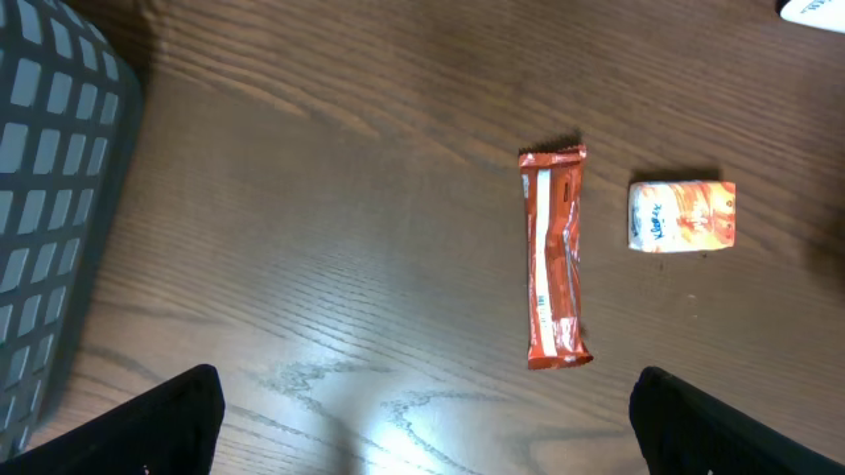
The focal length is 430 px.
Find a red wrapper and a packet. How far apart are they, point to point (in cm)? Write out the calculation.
Red wrapper: at (552, 170), depth ≈ 34.2 cm
Packet: at (681, 211), depth ≈ 32.8 cm
Difference in the image plane ≈ 10.2 cm
Depth difference = 34.2 - 32.8 = 1.4 cm
Straight-line distance = √(difference in the image plane² + depth difference²) = √(10.2² + 1.4²) = 10.3 cm
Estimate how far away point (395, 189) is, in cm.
35.2
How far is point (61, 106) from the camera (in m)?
0.25
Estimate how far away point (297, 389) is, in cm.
36.4
